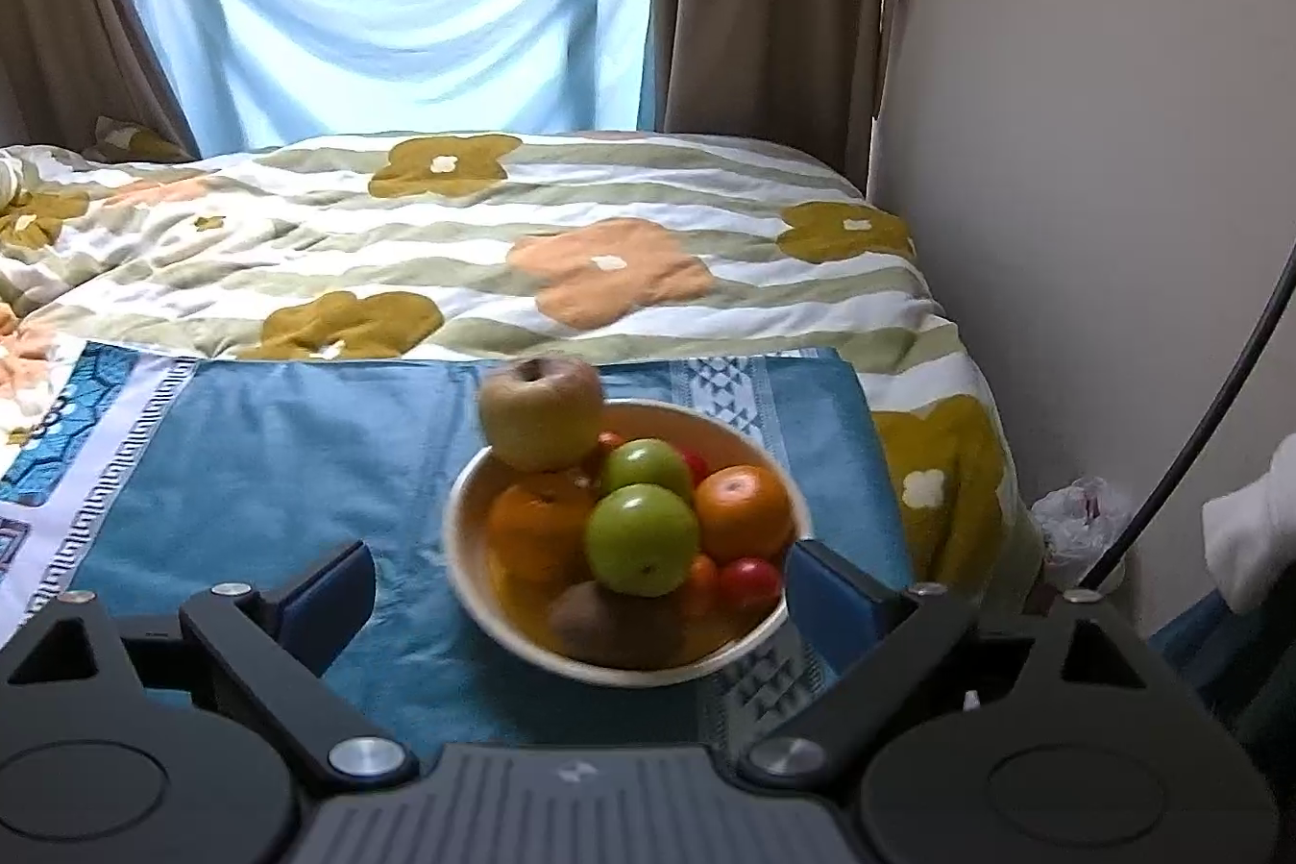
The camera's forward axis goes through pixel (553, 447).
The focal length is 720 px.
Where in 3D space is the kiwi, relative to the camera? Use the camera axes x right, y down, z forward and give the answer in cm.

(2.0, 11.8, 32.9)

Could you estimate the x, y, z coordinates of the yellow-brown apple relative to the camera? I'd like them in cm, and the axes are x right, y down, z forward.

(-1.7, 1.6, 38.5)

